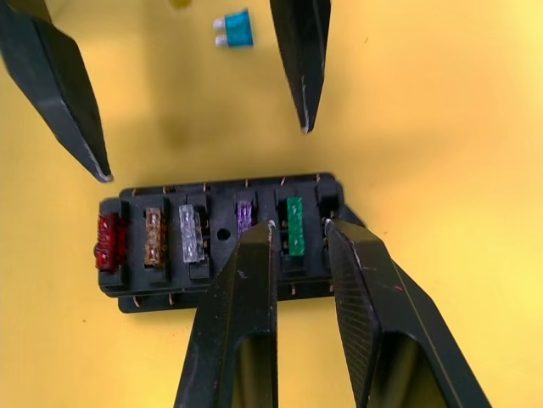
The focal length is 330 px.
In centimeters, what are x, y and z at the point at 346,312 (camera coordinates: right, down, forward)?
(1.8, 2.6, 7.7)

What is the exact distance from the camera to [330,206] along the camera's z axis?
12.3 cm

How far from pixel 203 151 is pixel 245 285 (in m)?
0.095

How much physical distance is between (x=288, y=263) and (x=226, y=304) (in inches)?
2.11

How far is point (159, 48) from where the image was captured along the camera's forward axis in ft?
0.519

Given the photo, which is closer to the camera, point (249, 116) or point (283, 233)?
point (283, 233)

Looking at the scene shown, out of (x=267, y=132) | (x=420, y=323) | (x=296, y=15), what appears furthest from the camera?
(x=267, y=132)

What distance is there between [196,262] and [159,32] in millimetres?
117

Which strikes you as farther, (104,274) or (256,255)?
(104,274)

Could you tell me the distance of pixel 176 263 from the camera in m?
0.117

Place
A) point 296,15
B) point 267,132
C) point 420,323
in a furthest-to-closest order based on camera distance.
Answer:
1. point 267,132
2. point 296,15
3. point 420,323

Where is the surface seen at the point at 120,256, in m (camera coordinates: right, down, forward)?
(-0.053, 0.019, 0.115)

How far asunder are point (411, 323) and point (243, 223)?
0.218ft

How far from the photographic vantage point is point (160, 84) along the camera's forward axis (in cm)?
15.5

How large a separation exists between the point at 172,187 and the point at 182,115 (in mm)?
37

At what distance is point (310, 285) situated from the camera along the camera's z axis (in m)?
0.125

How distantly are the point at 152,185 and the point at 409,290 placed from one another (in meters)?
0.115

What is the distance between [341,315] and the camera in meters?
0.084

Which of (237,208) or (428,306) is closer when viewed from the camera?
(428,306)

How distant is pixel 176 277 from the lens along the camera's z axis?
11.6cm

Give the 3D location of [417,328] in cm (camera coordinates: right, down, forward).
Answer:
(2.7, 2.3, 6.0)

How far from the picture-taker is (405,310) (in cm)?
6.3

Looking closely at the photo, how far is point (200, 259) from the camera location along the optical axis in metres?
0.112
